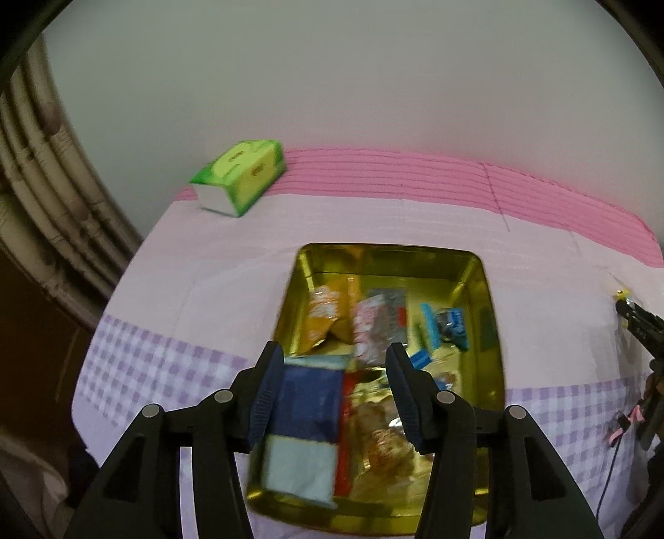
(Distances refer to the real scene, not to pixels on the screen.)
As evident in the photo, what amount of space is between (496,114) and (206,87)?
1.756 feet

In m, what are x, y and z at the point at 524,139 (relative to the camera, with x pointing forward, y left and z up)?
(0.308, -0.343, 0.255)

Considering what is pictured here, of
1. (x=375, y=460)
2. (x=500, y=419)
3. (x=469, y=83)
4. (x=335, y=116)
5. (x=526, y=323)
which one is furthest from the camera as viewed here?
(x=335, y=116)

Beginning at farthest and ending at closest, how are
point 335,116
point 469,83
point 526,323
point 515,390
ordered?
point 335,116 > point 469,83 > point 526,323 > point 515,390

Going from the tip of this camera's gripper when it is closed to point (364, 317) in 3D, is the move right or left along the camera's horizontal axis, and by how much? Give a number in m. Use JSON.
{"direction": "right", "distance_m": 0.022}

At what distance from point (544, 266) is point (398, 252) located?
0.218 m

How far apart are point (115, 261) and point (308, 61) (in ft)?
2.994

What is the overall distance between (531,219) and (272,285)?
0.384m

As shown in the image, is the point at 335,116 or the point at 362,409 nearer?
the point at 362,409

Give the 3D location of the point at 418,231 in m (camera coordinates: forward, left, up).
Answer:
(0.300, -0.105, 0.061)

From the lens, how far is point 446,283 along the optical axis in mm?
253

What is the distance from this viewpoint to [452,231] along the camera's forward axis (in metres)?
0.294

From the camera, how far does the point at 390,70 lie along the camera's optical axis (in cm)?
29.3

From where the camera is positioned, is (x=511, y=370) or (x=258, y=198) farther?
(x=258, y=198)

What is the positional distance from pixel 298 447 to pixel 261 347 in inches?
4.15

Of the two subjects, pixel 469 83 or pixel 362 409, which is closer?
pixel 362 409

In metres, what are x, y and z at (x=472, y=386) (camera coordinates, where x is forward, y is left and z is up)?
(0.190, -0.124, -0.094)

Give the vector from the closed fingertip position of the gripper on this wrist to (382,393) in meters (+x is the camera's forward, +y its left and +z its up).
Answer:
(0.051, -0.038, -0.052)

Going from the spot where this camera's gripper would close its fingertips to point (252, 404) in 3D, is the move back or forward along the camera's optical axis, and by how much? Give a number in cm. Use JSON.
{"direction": "back", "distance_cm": 5.8}

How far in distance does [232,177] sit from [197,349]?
0.752 ft

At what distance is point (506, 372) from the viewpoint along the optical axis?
19.1cm

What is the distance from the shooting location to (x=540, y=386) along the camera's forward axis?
0.573 feet

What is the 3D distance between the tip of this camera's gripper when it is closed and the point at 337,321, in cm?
8.1

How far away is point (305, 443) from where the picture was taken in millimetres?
157

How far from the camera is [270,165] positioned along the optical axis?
14.44 inches

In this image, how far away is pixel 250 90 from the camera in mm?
353

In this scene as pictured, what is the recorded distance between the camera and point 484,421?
0.204 feet
